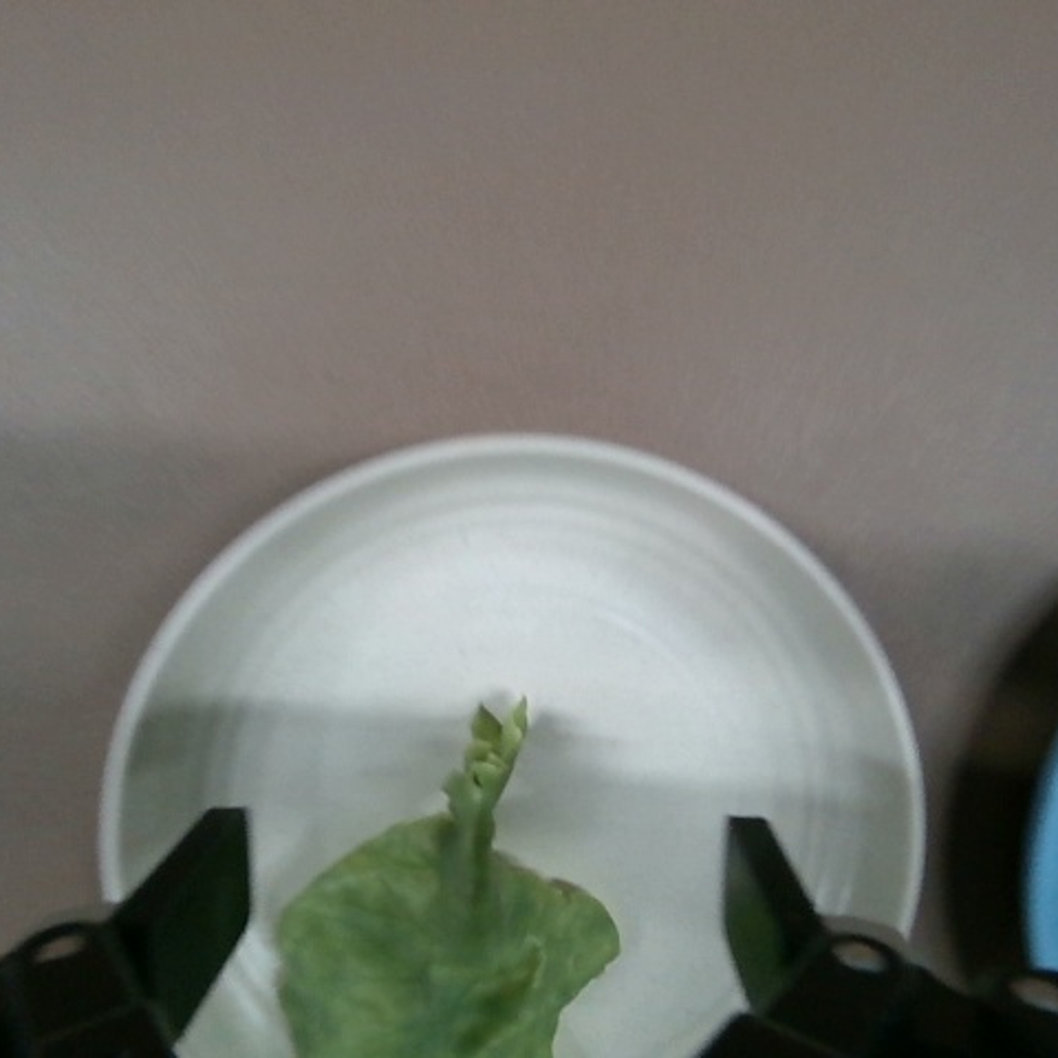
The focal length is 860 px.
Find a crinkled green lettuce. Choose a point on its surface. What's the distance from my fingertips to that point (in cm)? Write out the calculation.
Where the fingertips would meet: at (488, 861), depth ≈ 16.4 cm
Crinkled green lettuce: at (426, 948), depth ≈ 19.2 cm
Ahead = object depth - fingertip depth = 19.2 - 16.4 = 2.8 cm
Right of the fingertips ≈ -1.6 cm
Down from the fingertips ≈ 3.1 cm
Distance = √(ahead² + right² + down²) = √(2.8² + (-1.6)² + 3.1²) = 4.5 cm
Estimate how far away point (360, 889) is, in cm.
19.9
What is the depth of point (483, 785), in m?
0.22
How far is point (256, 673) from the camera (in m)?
0.21
